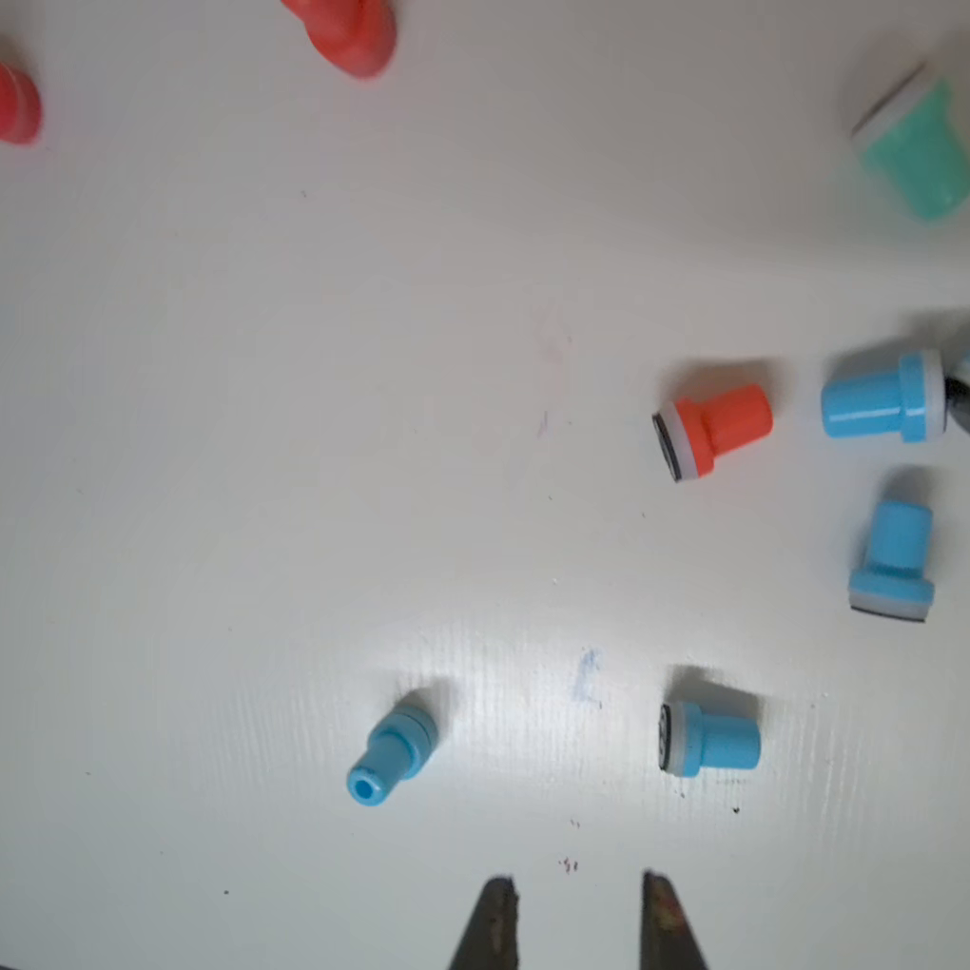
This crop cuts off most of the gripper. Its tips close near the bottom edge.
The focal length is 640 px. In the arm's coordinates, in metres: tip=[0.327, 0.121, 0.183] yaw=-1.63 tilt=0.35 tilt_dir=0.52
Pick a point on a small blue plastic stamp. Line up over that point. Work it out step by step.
Small blue plastic stamp: pixel (401, 743)
Going straight down, the gripper lands at: (660, 626)
Error right in the picture ≈ -0.105 m
Error up in the picture ≈ -0.050 m
Picture right, in the arm's axes = (cos(yaw), sin(yaw)) = (cos(-1.63), sin(-1.63)) = (-0.059, -0.998)
Picture up, in the arm's axes = (-sin(yaw), cos(yaw)) = (0.998, -0.059)
Move = error right * picture right + error up * picture up = -0.105 * (-0.059, -0.998) + (-0.050) * (0.998, -0.059) = (-0.044, 0.108) m
New position = tip + move = (0.327, 0.121) + (-0.044, 0.108) = (0.283, 0.229) m
Distance to move = sqrt((-0.044)^2 + 0.108^2) = 0.117 m
Lined up before the move (within 0.02 m)? 0.117 >= 0.02, so no
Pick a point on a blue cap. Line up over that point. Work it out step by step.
Blue cap: pixel (889, 588)
Going straight down, the gripper lands at: (660, 626)
Error right in the picture ≈ 0.076 m
Error up in the picture ≈ 0.024 m
Picture right, in the arm's axes = (cos(yaw), sin(yaw)) = (cos(-1.63), sin(-1.63)) = (-0.059, -0.998)
Picture up, in the arm's axes = (-sin(yaw), cos(yaw)) = (0.998, -0.059)
Move = error right * picture right + error up * picture up = 0.076 * (-0.059, -0.998) + 0.024 * (0.998, -0.059) = (0.019, -0.077) m
New position = tip + move = (0.327, 0.121) + (0.019, -0.077) = (0.346, 0.044) m
Distance to move = sqrt(0.019^2 + (-0.077)^2) = 0.079 m
Lined up before the move (within 0.02 m)? 0.079 >= 0.02, so no
